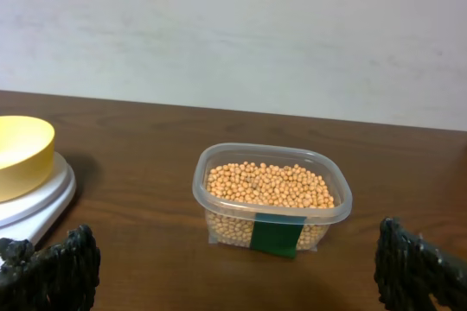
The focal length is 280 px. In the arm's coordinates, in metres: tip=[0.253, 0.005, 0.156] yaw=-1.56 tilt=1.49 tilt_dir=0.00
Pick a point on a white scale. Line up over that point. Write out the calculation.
White scale: at (18, 219)
Going straight down, the gripper lands: below the picture
Gap right in the picture ≈ -0.201 m
Gap up in the picture ≈ 0.140 m
Picture right, in the arm's axes = (cos(yaw), sin(yaw)) = (cos(-1.56), sin(-1.56)) = (0.011, -1.000)
Picture up, in the arm's axes = (-sin(yaw), cos(yaw)) = (1.000, 0.011)
Move = gap right × picture right + gap up × picture up = -0.201 × (0.011, -1.000) + 0.140 × (1.000, 0.011) = (0.138, 0.203) m
Goal = tip + move = (0.253, 0.005) + (0.138, 0.203) = (0.391, 0.208) m
Length of the move = √(0.138² + 0.203²) = 0.245 m
Already lined up (within 0.02 m)? 0.245 ≥ 0.02, so no
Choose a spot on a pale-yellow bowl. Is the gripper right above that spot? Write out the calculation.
Pale-yellow bowl: at (4, 142)
Going straight down, the gripper lands: below the picture
Gap right in the picture ≈ -0.260 m
Gap up in the picture ≈ 0.222 m
Picture right, in the arm's axes = (cos(yaw), sin(yaw)) = (cos(-1.56), sin(-1.56)) = (0.011, -1.000)
Picture up, in the arm's axes = (-sin(yaw), cos(yaw)) = (1.000, 0.011)
Move = gap right × picture right + gap up × picture up = -0.260 × (0.011, -1.000) + 0.222 × (1.000, 0.011) = (0.219, 0.262) m
Goal = tip + move = (0.253, 0.005) + (0.219, 0.262) = (0.472, 0.267) m
Length of the move = √(0.219² + 0.262²) = 0.341 m
Lined up (within 0.02 m)? 0.341 ≥ 0.02, so no
